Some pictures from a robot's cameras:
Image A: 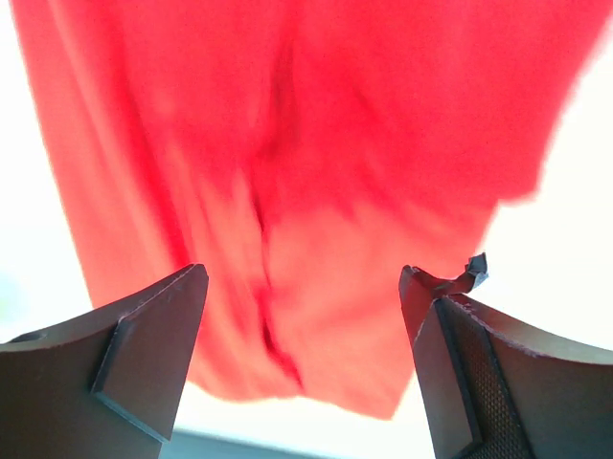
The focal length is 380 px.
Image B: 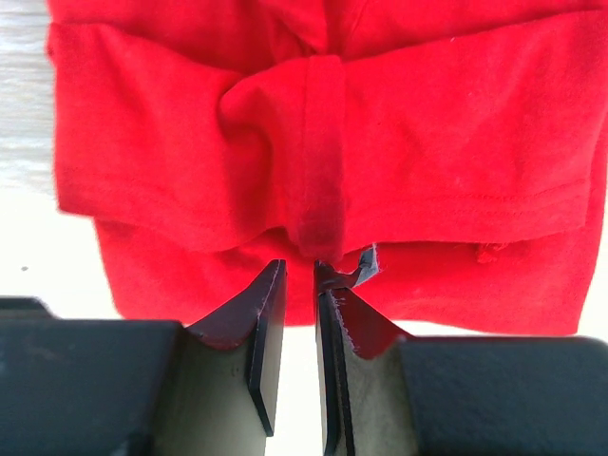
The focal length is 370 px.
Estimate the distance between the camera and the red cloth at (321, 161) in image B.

4.6 inches.

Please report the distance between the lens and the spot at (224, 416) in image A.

12.1 inches.

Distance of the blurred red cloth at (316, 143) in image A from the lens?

6.3 inches.

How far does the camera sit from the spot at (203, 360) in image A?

10.4 inches.

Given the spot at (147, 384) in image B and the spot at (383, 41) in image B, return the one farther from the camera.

The spot at (383, 41) in image B.

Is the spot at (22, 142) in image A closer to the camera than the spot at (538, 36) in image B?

No.

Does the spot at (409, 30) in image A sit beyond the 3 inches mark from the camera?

Yes.

